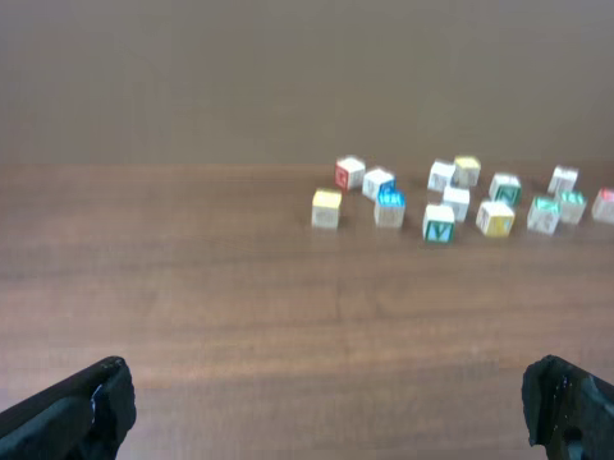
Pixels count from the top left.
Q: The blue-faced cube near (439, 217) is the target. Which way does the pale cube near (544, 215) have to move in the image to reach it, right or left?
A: Left.
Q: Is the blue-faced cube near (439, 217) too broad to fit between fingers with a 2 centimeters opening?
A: Yes.
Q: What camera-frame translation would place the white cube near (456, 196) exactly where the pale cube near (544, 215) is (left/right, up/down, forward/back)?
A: Right by 10 centimeters; down by 2 centimeters; back by 1 centimeter.
